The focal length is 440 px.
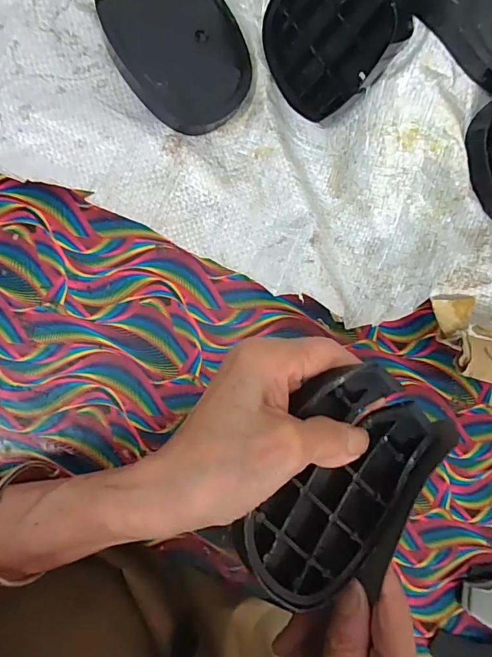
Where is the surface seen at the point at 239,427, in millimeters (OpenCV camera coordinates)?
(-3, 43, 194)

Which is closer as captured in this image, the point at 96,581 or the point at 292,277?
the point at 292,277

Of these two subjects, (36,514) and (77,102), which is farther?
(77,102)

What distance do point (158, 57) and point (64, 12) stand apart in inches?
3.07

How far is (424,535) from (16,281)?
0.328 m

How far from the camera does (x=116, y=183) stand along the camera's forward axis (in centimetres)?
29.5

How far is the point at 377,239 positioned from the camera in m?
0.308

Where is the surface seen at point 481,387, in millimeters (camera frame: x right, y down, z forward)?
(175, 43, 322)

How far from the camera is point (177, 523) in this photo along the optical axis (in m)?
0.190

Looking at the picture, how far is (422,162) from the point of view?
280 mm

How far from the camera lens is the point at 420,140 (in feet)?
0.895

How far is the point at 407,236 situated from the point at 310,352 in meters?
0.130

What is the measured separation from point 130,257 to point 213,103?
122mm

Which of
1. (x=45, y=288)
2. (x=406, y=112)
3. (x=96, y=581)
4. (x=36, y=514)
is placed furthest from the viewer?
(x=96, y=581)

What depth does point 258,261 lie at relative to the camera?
0.306 m

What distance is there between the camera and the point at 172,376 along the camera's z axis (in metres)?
0.299

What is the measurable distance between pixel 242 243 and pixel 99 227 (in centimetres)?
9.9

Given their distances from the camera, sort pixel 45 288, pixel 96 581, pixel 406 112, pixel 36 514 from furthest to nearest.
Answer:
pixel 96 581, pixel 45 288, pixel 406 112, pixel 36 514

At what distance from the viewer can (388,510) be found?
0.805ft

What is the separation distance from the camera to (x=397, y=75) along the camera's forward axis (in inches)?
10.22

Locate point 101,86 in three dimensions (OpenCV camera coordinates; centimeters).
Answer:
(-9.9, -16.6, 30.3)

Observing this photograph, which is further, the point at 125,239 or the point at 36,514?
the point at 125,239

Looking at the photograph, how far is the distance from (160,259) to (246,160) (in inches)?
3.72
